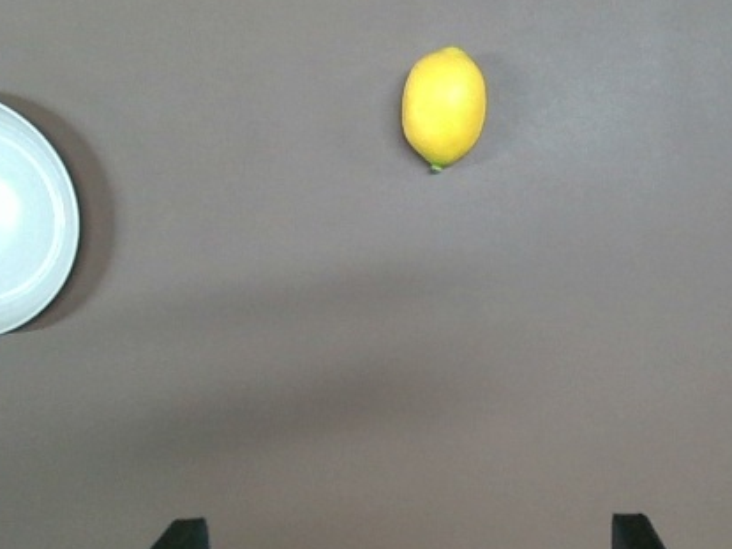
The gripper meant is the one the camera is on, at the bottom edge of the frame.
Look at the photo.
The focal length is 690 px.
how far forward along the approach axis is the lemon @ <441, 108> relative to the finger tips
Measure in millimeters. 355
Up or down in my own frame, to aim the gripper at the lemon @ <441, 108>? up
